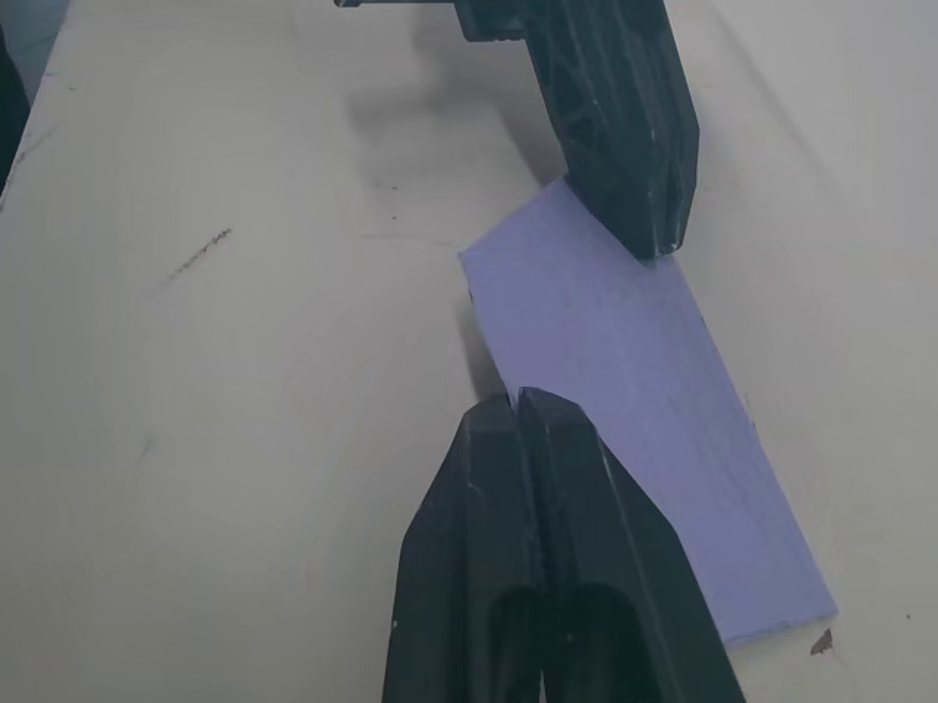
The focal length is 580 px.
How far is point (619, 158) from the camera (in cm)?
12.1
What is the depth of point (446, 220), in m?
0.14
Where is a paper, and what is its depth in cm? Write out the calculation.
Location: (591, 325)
Edges: (533, 200), (739, 641)
Apparent span = √((739 − 533)² + (641 − 200)²) = 487 px
True span ≈ 9.7 cm
Distance = focal length × true span ÷ apparent span = 580 × 9.7 ÷ 487 = 11.6 cm
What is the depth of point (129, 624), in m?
0.09
